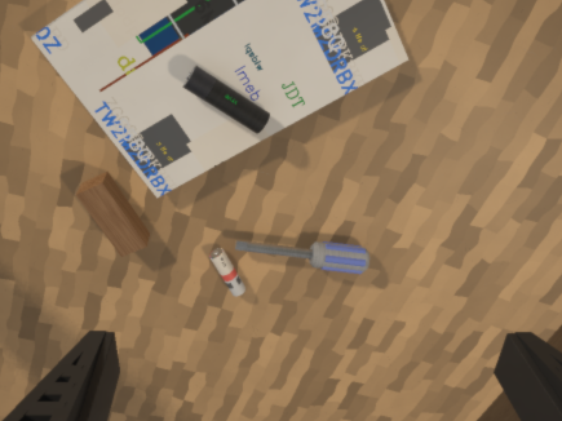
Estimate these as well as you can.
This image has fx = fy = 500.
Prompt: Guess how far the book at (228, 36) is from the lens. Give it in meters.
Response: ~0.353 m.

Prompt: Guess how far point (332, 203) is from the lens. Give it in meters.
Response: ~0.449 m.

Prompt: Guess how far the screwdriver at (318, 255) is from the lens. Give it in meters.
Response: ~0.450 m.

